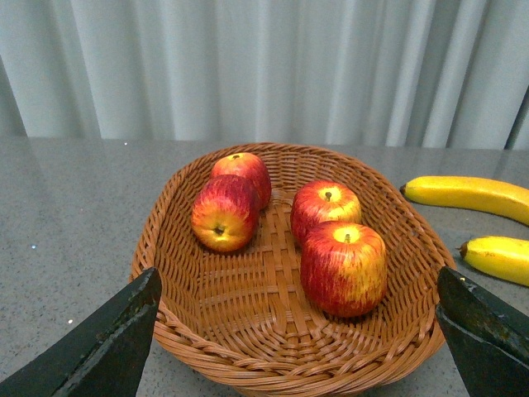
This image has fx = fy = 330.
**How much up or down, in gripper terms, separates the jaws' aim from the apple basket at (248,289) (inches)?**
down 5.5

**Would the gripper still be short of the apple basket at (248,289) after advancing 10 inches in the direction it points? Return a boolean.**
false

